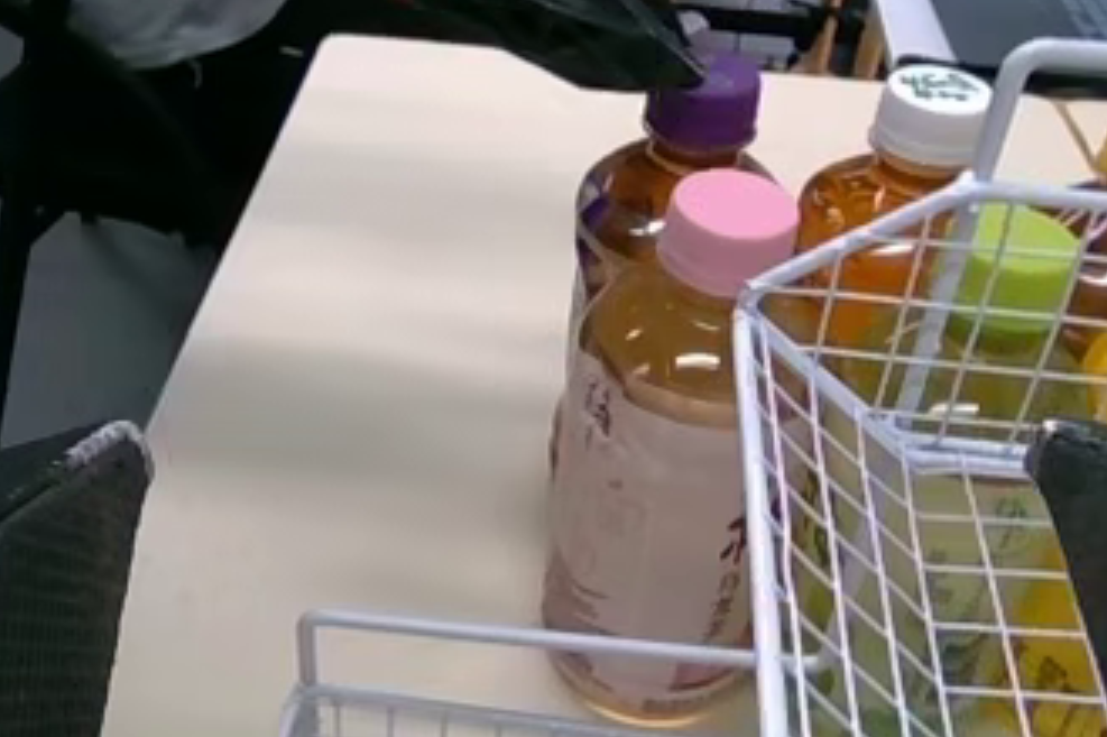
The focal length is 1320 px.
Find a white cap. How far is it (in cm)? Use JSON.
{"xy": [933, 112], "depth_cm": 33.0}
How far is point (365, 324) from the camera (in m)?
0.49
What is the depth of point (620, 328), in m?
0.31
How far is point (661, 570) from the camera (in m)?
0.32
